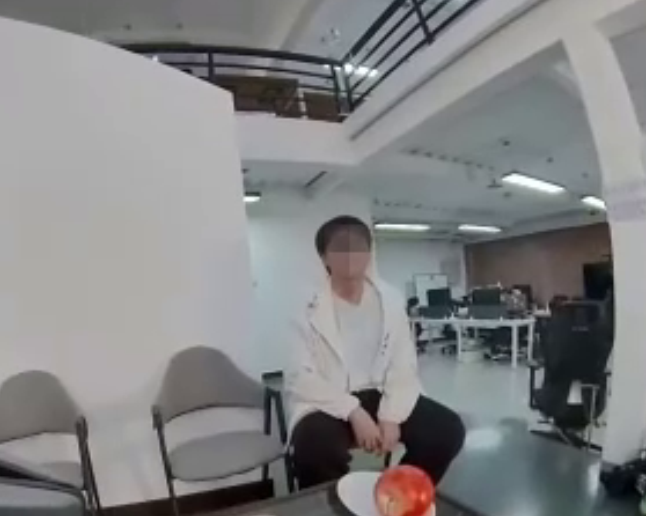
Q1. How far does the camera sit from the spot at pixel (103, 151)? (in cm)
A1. 137.1

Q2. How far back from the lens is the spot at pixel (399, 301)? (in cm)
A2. 140.2

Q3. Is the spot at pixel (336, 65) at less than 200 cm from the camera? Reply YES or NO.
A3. NO

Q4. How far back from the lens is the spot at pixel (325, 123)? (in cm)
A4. 386.4

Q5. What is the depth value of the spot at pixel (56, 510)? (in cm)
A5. 8.3

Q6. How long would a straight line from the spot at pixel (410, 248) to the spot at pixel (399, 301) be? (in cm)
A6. 535.8

